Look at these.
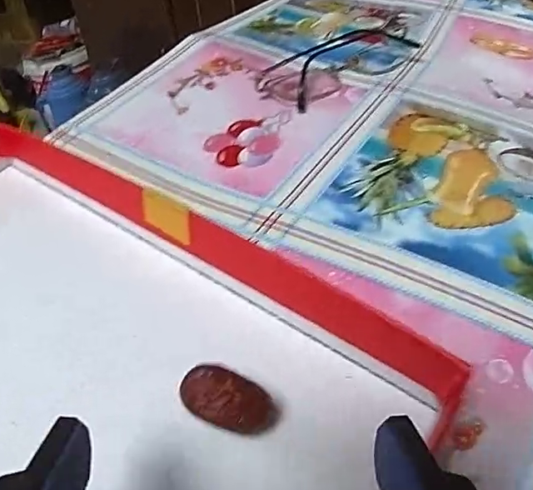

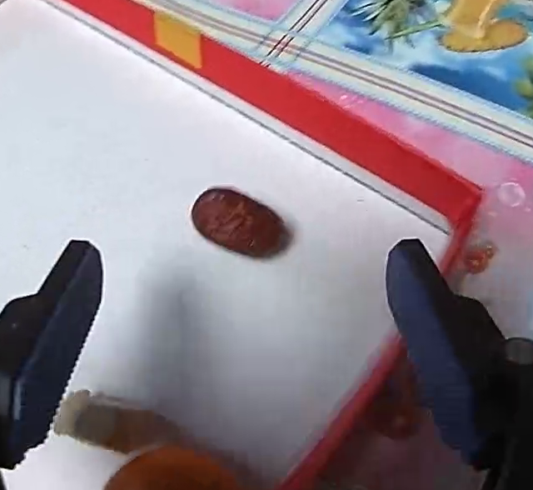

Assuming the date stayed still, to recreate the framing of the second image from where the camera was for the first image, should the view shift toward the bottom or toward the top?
toward the bottom
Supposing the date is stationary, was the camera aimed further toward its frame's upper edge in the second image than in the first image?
no
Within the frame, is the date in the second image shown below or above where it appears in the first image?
above
